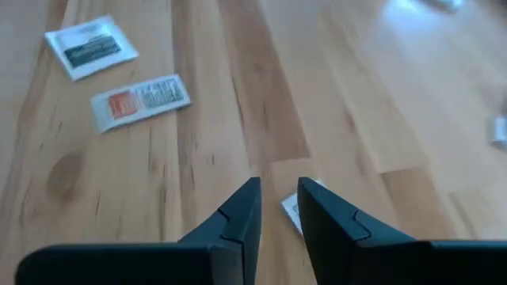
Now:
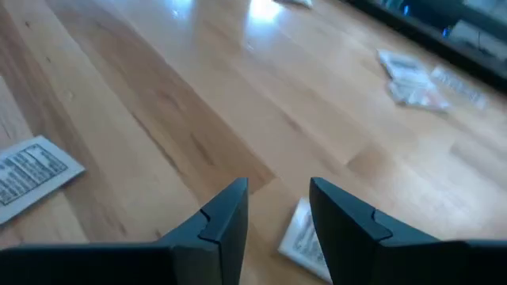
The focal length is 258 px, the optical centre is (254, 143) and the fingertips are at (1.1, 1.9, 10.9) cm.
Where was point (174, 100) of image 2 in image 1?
[264, 73]
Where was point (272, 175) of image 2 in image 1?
[308, 153]
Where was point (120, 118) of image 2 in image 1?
[223, 76]
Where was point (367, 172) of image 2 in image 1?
[399, 192]
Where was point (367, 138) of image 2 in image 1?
[421, 162]
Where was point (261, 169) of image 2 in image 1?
[302, 145]
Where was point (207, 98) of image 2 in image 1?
[290, 79]
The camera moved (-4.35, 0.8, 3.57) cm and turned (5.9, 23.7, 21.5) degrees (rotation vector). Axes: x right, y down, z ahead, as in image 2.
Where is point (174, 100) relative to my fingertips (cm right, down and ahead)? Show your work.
Match in image 1: (264, 73)
Lens distortion: small
Corrected for the turn = (264, 73) rotated by (-5.9, -23.7, -21.5) degrees = (132, 118)
Disparity in x = 132 - 174 = -42 px
Pixels from centre = 132 - 254 = -122 px
Depth = (focal length · move right - pixels from centre · move ahead) / disparity = (258 · (-4.35) - (-122) · 3.57) / (-42) = (-1122.3 - (-435.54)) / (-42) = -686.76 / (-42) = 16.4 cm
Right of the camera = (x - centre x) · depth / focal length = (174 - 254) · 16.4 / 258 = -5.1 cm
Down from the camera = (y - centre y) · depth / focal length = (100 - 143) · 16.4 / 258 = -2.7 cm
From the fingertips = (right, down, depth) - fingertips = (-5.1, -2.7, 16.4) - (1.1, 1.9, 10.9) = (-6.2, -4.6, 5.5) cm
Is that point where the fingertips would close? no
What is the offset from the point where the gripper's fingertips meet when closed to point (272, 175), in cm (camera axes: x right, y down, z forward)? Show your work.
Match in image 1: (308, 153)
Lens distortion: small
Corrected for the turn = (308, 153) rotated by (-5.9, -23.7, -21.5) degrees = (207, 179)
Disparity in x = 207 - 272 = -65 px
Pixels from centre = 207 - 254 = -47 px
Depth = (focal length · move right - pixels from centre · move ahead) / disparity = (258 · (-4.35) - (-47) · 3.57) / (-65) = (-1122.3 - (-167.79)) / (-65) = -954.51 / (-65) = 14.7 cm
Right of the camera = (x - centre x) · depth / focal length = (272 - 254) · 14.7 / 258 = 1.0 cm
Down from the camera = (y - centre y) · depth / focal length = (175 - 143) · 14.7 / 258 = 1.8 cm
From the fingertips = (right, down, depth) - fingertips = (1.0, 1.8, 14.7) - (1.1, 1.9, 10.9) = (-0.1, -0.1, 3.8) cm
Is that point where the fingertips would close? no
